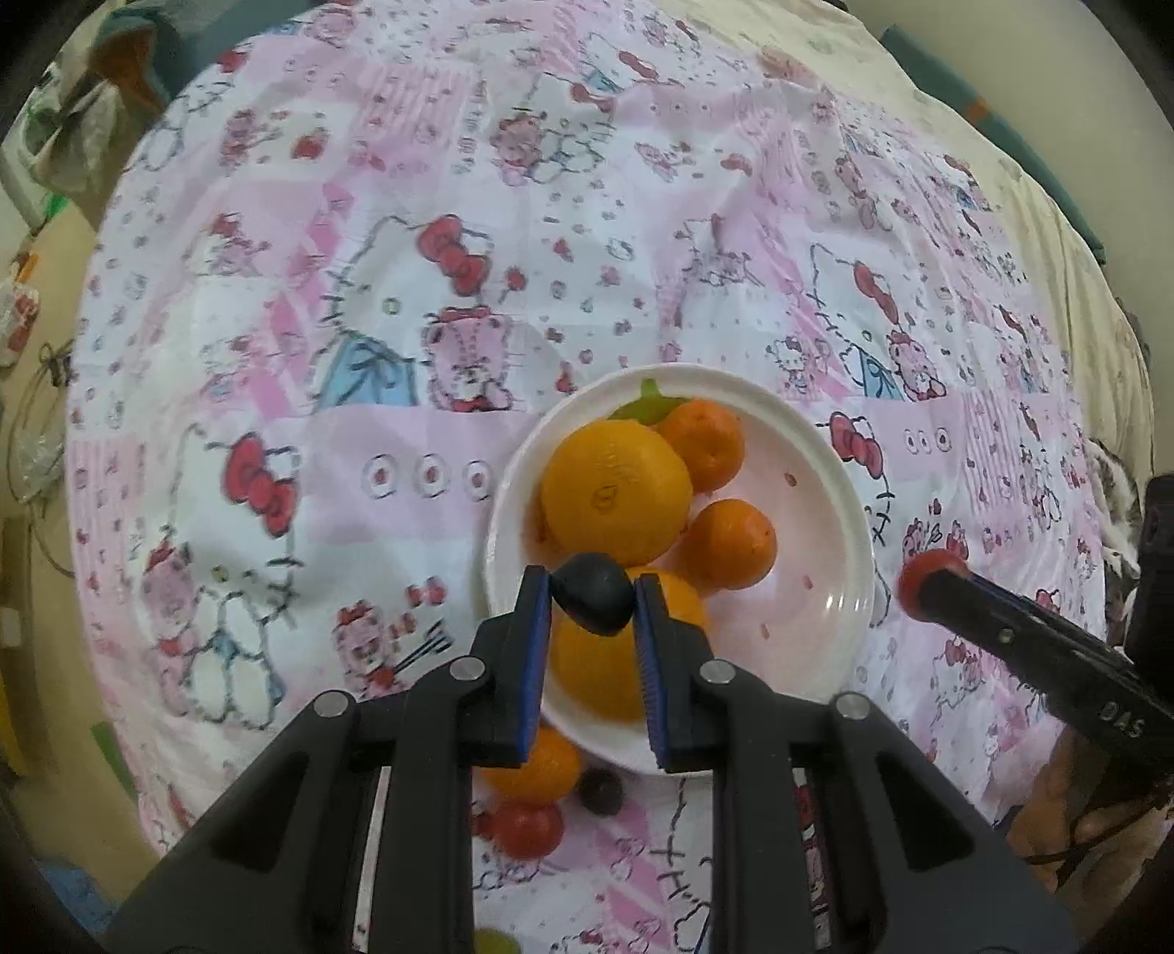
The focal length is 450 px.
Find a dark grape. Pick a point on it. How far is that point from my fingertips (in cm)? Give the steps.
Where the fingertips would meet: at (589, 589), depth: about 13.1 cm
Dark grape: at (594, 592), depth: about 10.8 cm
Forward = object depth - fingertip depth = 10.8 - 13.1 = -2.3 cm
Right of the fingertips: about 0.1 cm
Down from the fingertips: about -0.5 cm
Straight-line distance = sqrt(forward^2 + right^2 + down^2) = sqrt((-2.3)^2 + 0.1^2 + (-0.5)^2) = 2.4 cm
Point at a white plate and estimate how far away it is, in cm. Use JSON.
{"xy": [821, 470], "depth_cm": 22.9}
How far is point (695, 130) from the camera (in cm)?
29.5
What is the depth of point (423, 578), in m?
0.17
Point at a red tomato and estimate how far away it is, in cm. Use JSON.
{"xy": [528, 828], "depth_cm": 14.4}
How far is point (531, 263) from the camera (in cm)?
22.9
